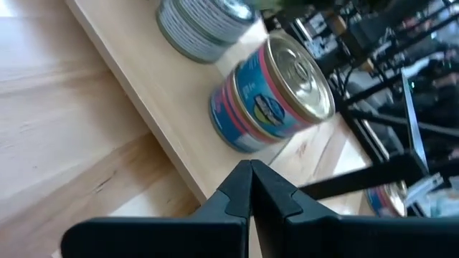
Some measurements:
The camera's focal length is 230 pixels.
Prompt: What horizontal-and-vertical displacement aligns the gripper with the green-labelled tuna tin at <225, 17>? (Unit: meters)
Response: 0.015 left, 0.080 up

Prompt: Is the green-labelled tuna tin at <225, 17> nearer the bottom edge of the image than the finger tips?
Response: no

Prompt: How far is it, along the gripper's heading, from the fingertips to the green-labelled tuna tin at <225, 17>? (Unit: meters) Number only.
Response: 0.130

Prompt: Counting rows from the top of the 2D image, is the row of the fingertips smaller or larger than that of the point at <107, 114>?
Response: larger

